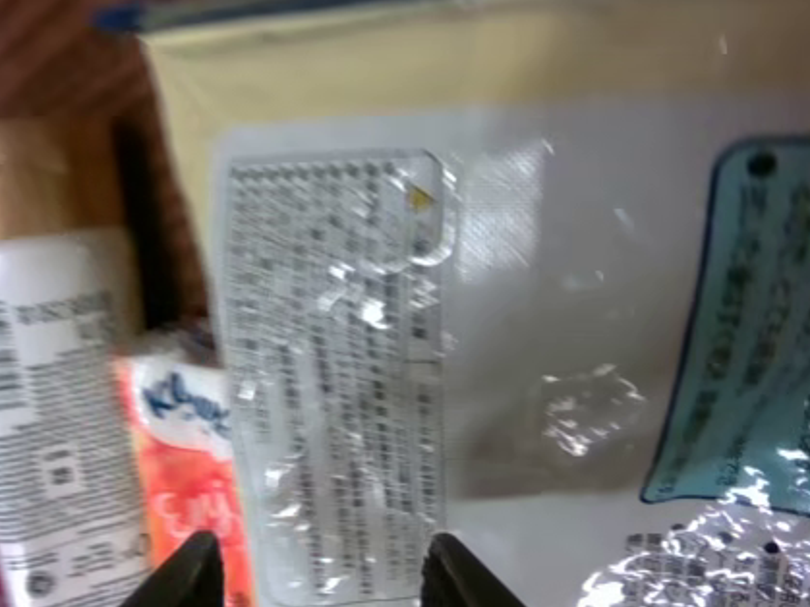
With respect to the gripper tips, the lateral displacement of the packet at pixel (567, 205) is 4.0 cm right.
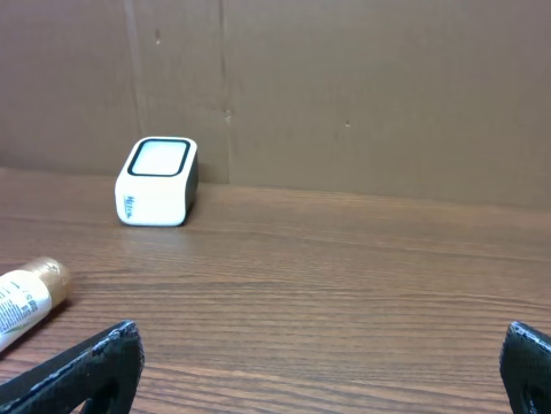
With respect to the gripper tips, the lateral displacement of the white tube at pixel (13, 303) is 24.9 cm left.
